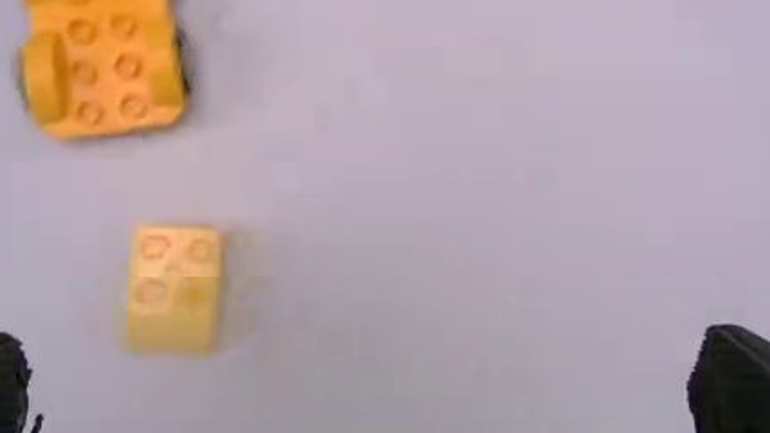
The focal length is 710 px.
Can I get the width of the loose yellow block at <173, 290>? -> Roughly 3.3 cm.
